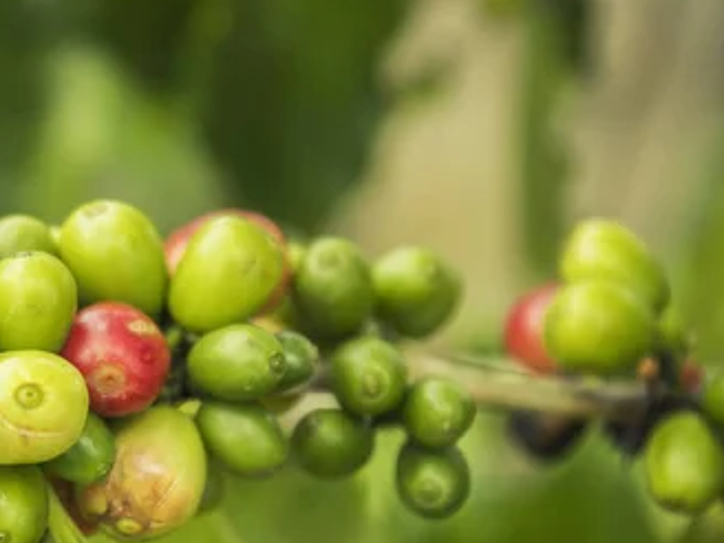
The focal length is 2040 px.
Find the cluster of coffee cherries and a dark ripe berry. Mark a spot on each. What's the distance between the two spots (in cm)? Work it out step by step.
Cluster of coffee cherries: at (27, 382), depth ≈ 21.2 cm
Dark ripe berry: at (118, 358), depth ≈ 22.5 cm
Offset in the image plane ≈ 1.0 cm
Depth offset = 22.5 - 21.2 = 1.3 cm
Straight-line distance = √(offset in the image plane² + depth offset²) = √(1.0² + 1.3²) = 1.6 cm
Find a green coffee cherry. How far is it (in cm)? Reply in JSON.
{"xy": [23, 407], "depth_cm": 21.0}
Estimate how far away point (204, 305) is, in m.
0.236
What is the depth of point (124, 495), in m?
0.228
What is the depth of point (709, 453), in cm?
24.9
